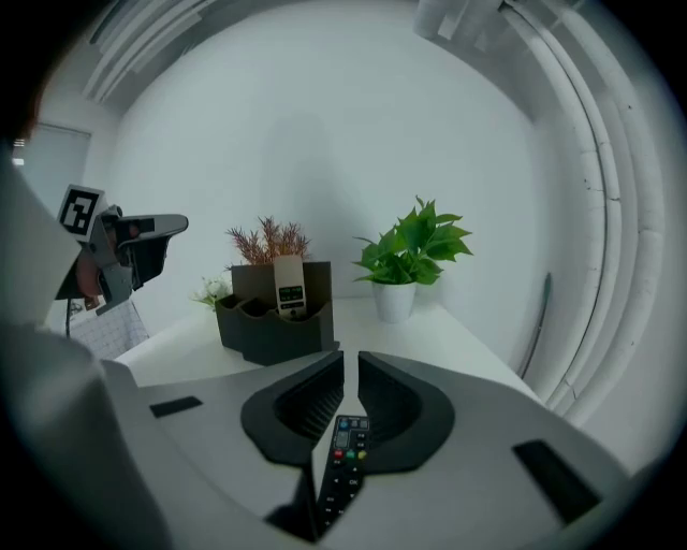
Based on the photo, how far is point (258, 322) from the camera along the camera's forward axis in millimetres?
233

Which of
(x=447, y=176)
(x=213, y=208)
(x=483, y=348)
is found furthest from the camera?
(x=213, y=208)

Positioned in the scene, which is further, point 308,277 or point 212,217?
point 212,217

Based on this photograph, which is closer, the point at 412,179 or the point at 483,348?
the point at 483,348

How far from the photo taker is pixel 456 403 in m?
0.04

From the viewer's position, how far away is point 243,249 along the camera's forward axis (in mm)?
394

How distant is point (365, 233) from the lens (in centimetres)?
48.8

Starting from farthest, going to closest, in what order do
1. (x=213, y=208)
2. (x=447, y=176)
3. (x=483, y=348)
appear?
(x=213, y=208) → (x=447, y=176) → (x=483, y=348)

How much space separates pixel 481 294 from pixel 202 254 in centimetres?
110.9

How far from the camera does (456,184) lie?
0.44 metres

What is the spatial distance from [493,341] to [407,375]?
2.486 ft

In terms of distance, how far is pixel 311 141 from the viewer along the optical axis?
17.35 inches

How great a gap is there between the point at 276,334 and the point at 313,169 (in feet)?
1.58

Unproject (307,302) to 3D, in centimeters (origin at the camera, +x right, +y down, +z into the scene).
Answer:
(-6.5, 4.9, 25.9)

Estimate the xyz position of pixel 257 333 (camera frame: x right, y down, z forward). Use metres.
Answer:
(-0.147, 0.099, 0.235)

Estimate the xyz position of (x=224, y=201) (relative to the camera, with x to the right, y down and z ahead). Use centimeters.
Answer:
(-45.6, -26.4, 49.3)

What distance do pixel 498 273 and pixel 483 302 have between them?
0.13 meters

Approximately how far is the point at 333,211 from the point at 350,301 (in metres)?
0.29

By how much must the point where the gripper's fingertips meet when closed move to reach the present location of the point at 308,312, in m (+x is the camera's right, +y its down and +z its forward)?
(-0.057, 0.012, 0.153)

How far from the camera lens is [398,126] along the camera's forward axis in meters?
0.41

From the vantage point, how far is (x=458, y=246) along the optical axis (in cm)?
29.6

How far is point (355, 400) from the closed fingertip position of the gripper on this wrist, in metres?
0.14

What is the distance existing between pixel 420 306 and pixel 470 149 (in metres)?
0.58

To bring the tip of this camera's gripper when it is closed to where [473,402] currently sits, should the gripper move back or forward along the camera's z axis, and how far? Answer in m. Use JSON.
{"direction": "back", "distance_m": 0.064}

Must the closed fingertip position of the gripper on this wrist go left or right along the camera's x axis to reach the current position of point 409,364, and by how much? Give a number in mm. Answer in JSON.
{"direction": "right", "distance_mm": 42}

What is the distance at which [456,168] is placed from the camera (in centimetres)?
42.9

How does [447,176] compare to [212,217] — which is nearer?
[447,176]
